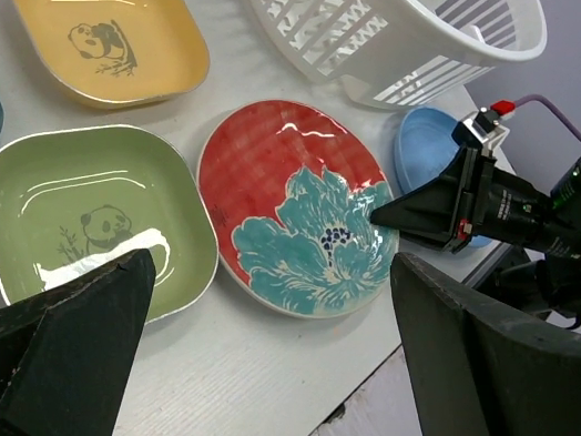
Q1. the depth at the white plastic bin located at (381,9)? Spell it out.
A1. Thirty-eight centimetres.

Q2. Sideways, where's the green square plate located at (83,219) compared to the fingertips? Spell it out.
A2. Fourteen centimetres left.

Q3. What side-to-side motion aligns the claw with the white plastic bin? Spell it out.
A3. Nine centimetres right.

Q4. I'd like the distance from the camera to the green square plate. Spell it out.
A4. Thirty-one centimetres.

